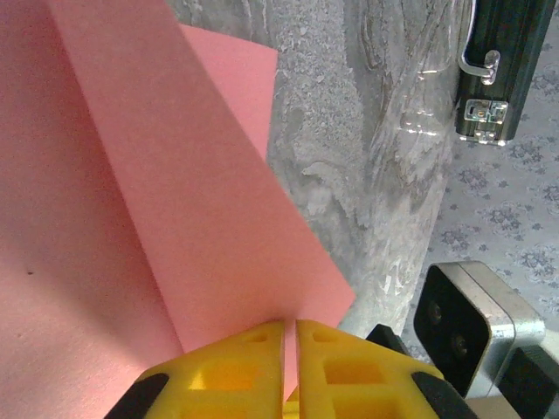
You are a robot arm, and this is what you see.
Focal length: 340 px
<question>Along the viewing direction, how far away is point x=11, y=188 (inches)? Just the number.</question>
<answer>2.4</answer>
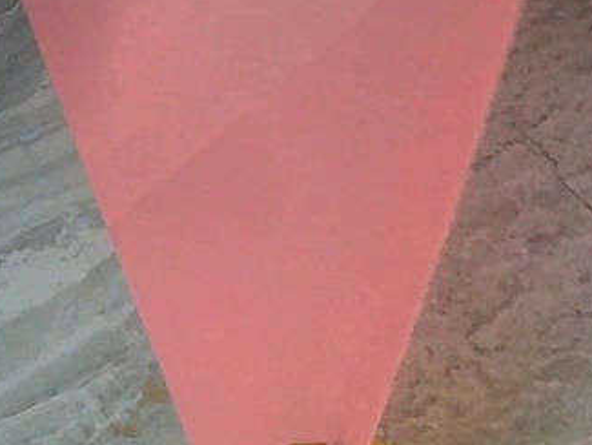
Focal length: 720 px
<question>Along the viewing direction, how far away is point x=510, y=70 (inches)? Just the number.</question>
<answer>4.3</answer>
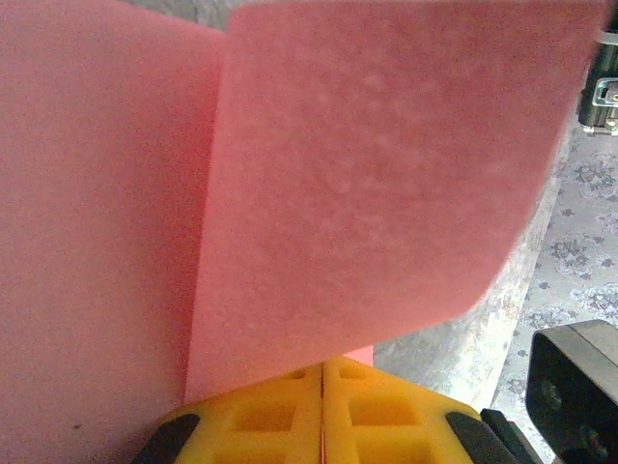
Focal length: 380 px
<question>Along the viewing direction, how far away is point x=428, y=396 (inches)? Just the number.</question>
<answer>2.7</answer>
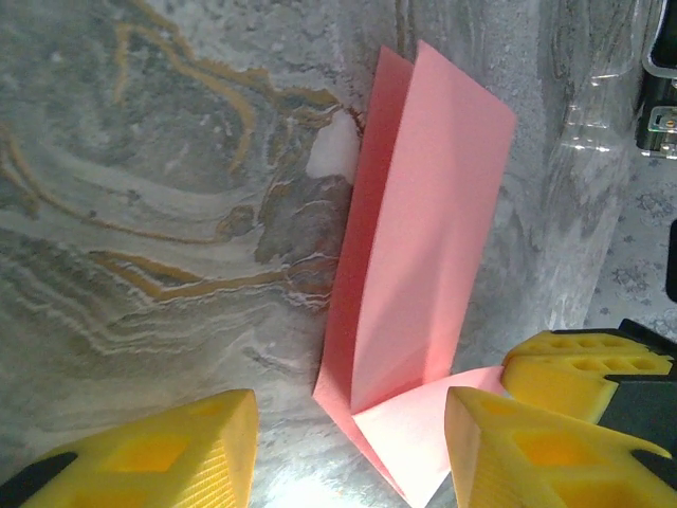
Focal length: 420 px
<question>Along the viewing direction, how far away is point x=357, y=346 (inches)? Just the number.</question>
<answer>4.9</answer>
